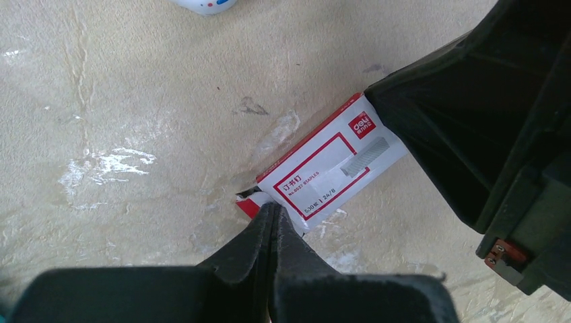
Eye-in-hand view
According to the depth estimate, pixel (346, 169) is 0.146 metres from the camera.
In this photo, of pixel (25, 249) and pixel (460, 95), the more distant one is pixel (25, 249).
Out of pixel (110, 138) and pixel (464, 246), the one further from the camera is pixel (464, 246).
